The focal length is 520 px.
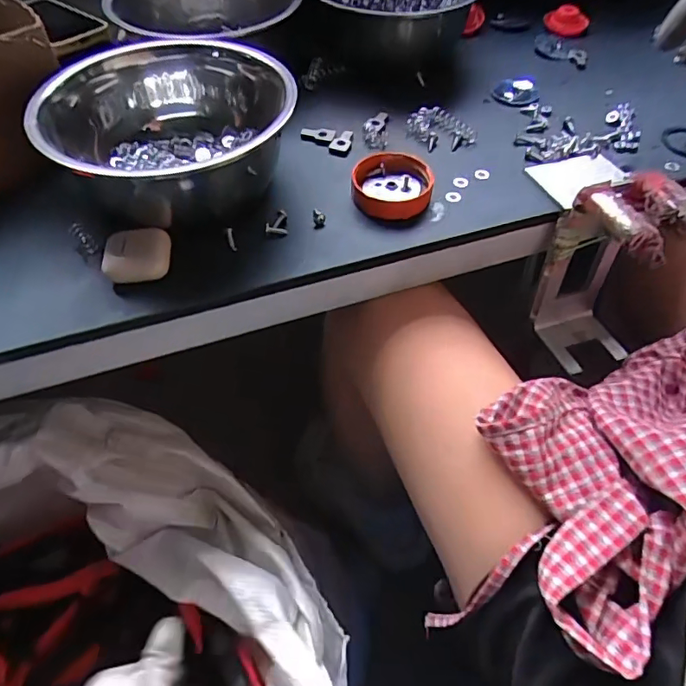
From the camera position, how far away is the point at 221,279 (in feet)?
1.203

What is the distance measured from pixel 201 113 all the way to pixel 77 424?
28.1 cm

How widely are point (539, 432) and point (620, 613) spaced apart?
0.372 feet

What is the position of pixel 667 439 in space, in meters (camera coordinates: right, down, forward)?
(0.204, 0.060, 0.330)

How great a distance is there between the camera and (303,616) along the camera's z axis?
1.374 feet

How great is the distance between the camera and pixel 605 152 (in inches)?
17.86

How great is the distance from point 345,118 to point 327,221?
0.149 metres

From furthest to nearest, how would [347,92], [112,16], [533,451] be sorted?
[347,92], [112,16], [533,451]

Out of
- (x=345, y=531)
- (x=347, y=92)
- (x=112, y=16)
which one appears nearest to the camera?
(x=112, y=16)

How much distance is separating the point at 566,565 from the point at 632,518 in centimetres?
5.2

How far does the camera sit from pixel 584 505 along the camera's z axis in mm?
339

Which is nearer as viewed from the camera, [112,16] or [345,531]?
[112,16]

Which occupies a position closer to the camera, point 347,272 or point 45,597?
point 347,272

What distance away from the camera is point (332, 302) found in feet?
1.336

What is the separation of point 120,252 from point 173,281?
40 millimetres

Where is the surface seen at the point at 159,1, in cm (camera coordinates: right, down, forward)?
(-18.4, -34.2, 50.1)

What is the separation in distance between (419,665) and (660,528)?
0.563 m

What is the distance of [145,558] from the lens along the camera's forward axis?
1.547 ft

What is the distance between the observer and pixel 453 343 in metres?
0.413

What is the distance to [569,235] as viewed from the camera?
16.44 inches

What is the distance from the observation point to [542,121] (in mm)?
487

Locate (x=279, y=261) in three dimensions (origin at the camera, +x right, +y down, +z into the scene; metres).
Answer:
(-0.047, -0.060, 0.377)

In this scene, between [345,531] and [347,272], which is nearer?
[347,272]
